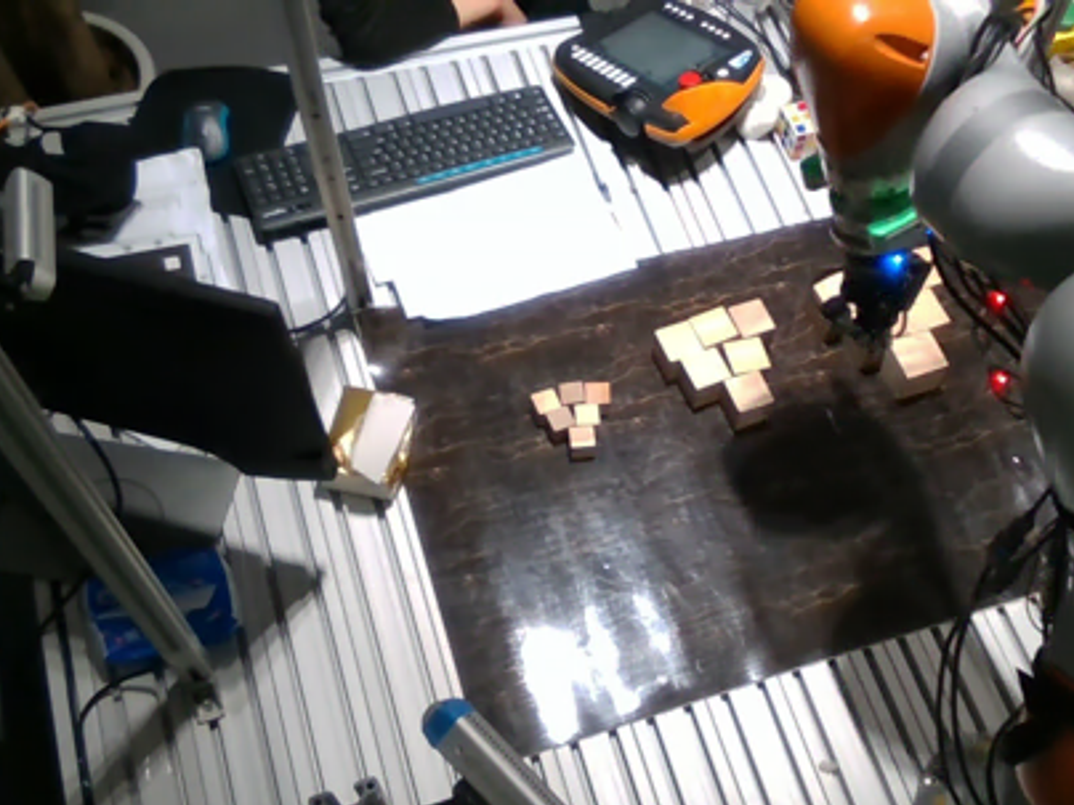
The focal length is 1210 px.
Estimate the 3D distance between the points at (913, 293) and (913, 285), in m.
0.009
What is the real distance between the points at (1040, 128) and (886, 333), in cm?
46.1
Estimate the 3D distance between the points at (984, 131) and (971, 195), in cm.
4.9
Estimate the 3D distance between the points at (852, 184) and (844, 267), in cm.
13.2
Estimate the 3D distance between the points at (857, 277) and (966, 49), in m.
0.261
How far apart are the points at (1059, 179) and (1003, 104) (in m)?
0.080
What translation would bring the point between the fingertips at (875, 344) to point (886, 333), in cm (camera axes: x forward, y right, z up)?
-2.4, 0.8, 0.9
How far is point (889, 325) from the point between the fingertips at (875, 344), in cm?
3.8
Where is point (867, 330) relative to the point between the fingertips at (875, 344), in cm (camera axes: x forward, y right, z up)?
-4.5, -1.5, 0.9
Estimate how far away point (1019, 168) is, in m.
0.870
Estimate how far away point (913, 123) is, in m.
1.047
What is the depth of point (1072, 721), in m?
0.938
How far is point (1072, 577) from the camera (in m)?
0.929
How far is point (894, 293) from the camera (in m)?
1.272
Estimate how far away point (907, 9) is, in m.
0.988
